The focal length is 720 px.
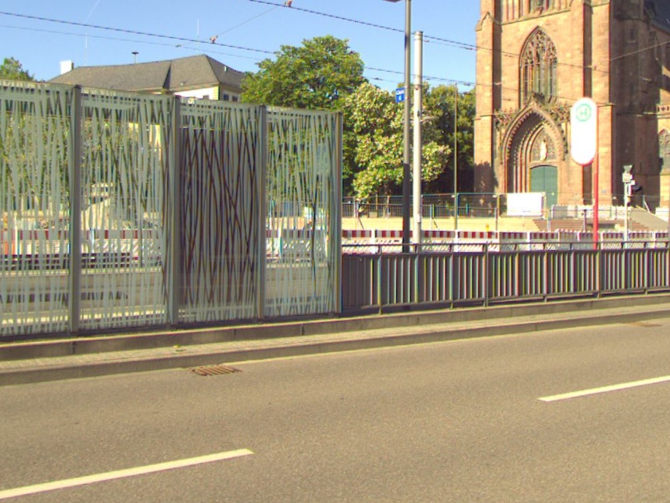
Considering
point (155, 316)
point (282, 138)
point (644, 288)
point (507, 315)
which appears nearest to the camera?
point (155, 316)

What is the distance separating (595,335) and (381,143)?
5563 centimetres

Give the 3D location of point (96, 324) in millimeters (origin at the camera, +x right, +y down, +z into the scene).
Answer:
(-2710, 807, 7950)

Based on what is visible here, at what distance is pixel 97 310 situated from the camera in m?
9.04

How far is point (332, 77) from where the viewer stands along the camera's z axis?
221 ft

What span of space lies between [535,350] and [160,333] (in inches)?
173

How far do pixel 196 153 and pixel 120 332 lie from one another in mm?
2270

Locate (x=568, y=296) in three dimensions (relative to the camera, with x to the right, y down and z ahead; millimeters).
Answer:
(3851, 706, 12719)

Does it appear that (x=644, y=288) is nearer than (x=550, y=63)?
Yes

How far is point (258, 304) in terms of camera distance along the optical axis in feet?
30.0

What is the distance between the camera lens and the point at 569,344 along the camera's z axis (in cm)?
938

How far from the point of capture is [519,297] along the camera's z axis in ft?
39.4

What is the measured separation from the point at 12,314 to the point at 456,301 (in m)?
6.40

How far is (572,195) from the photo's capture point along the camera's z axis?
6852 centimetres

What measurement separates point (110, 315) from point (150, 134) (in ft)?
6.76

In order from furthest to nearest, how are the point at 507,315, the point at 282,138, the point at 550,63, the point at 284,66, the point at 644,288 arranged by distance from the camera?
1. the point at 550,63
2. the point at 284,66
3. the point at 644,288
4. the point at 507,315
5. the point at 282,138

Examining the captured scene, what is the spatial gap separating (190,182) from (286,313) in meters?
2.13

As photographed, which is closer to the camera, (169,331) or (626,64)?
(169,331)

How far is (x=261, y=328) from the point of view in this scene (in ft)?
29.5

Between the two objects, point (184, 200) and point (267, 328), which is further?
point (267, 328)

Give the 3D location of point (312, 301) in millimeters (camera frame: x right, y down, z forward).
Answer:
(-334, 656, 10031)

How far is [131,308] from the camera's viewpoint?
9.15 meters

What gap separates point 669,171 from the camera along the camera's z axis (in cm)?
7319
